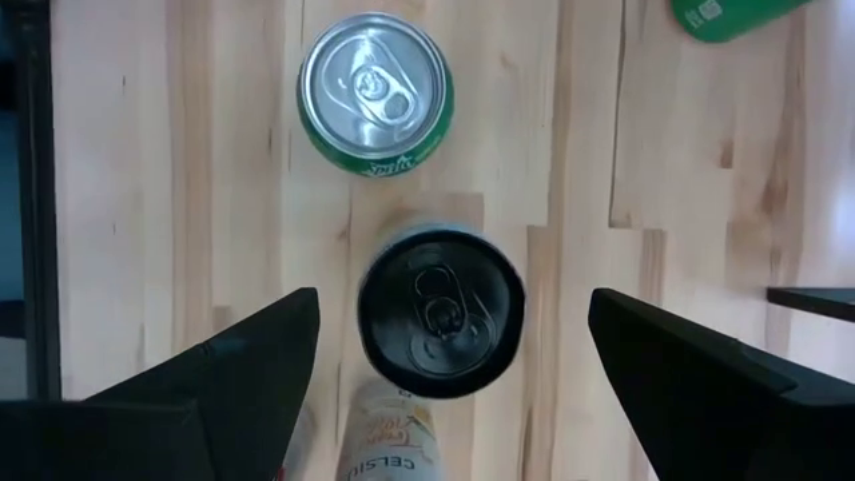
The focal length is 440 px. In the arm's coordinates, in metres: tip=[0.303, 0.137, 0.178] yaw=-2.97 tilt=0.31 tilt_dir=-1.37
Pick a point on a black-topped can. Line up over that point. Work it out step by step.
Black-topped can: pixel (441, 310)
Spot straight below the gripper: (458, 290)
Gap right in the image ≈ -0.005 m
Gap up in the image ≈ -0.006 m
Image right, in the arm's axes = (cos(yaw), sin(yaw)) = (cos(-2.97), sin(-2.97)) = (-0.985, -0.171)
Image up, in the arm's axes = (-sin(yaw), cos(yaw)) = (0.171, -0.985)
Move = gap right × image right + gap up × image up = -0.005 × (-0.985, -0.171) + (-0.006) × (0.171, -0.985) = (0.004, 0.007) m
Target = tip + move = (0.303, 0.137) + (0.004, 0.007) = (0.307, 0.144) m
Distance to move = √(0.004² + 0.007²) = 0.008 m
Already lined up (within 0.02 m)? 0.008 < 0.02, so yes
